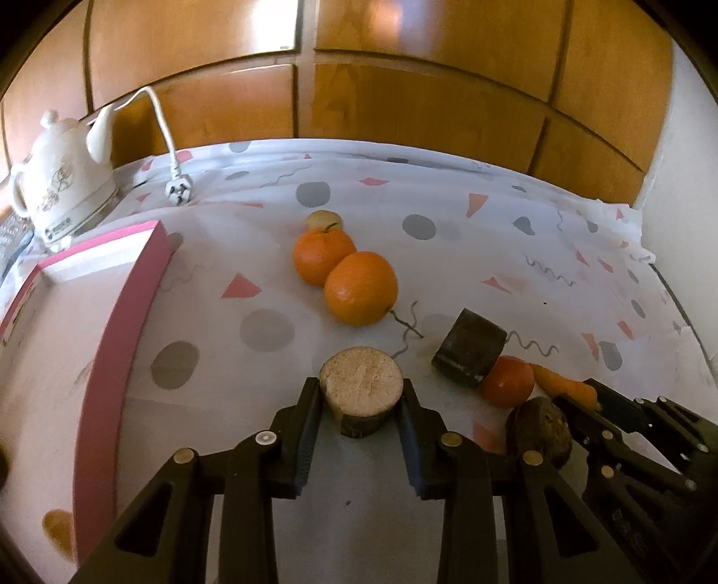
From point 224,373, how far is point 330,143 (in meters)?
0.321

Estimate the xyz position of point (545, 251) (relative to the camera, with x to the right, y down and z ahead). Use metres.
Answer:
(0.202, -0.066, 0.241)

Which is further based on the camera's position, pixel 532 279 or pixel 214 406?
pixel 532 279

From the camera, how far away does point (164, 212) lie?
0.642 feet

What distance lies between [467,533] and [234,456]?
62 mm

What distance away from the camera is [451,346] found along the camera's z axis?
121 mm

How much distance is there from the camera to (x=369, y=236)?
21.6cm

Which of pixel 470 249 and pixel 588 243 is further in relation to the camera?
pixel 588 243

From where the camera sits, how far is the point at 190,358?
0.410 ft

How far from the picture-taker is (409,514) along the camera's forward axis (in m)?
0.090

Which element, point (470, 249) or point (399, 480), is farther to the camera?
point (470, 249)

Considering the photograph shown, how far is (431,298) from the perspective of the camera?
17.7cm

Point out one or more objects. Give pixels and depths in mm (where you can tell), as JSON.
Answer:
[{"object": "pink-edged box", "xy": [121, 315], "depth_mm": 108}, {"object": "white kettle", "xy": [63, 180]}, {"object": "small pale fruit", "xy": [323, 219]}]

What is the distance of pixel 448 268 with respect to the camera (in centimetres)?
20.0

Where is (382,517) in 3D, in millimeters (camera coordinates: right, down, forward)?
(10, 82, 88)

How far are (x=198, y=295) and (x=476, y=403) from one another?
174 millimetres

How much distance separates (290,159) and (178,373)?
302 millimetres

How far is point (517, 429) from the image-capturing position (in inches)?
4.13
